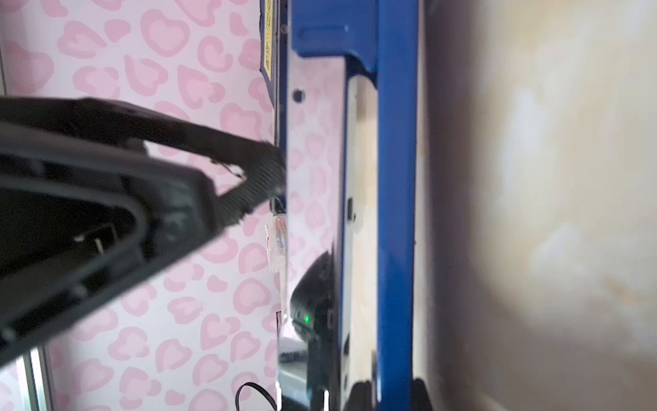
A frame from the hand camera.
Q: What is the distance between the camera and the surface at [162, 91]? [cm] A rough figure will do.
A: 67
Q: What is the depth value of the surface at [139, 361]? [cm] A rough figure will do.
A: 73
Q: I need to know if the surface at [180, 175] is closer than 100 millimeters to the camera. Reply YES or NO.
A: YES.
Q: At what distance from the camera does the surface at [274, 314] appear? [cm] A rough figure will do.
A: 77
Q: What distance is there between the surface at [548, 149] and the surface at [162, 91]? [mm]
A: 714
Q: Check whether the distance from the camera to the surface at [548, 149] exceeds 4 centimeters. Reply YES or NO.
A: YES.
